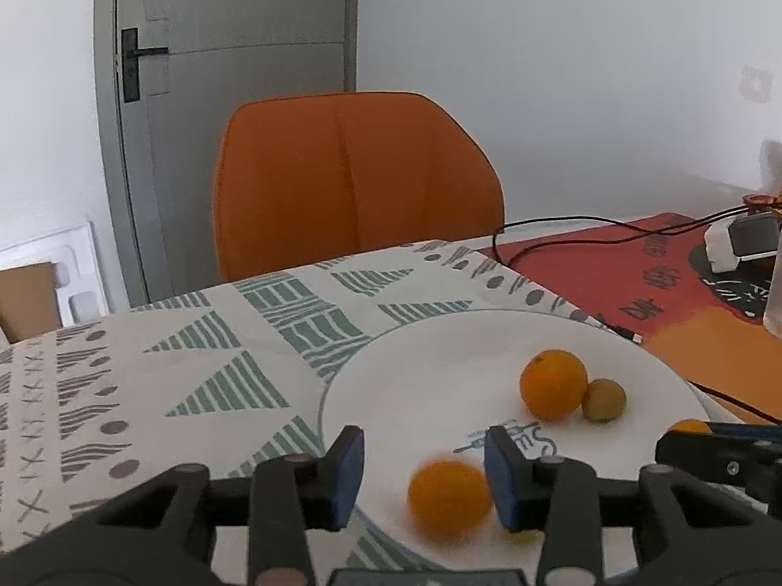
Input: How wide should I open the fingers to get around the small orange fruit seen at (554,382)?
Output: About 4.0 centimeters
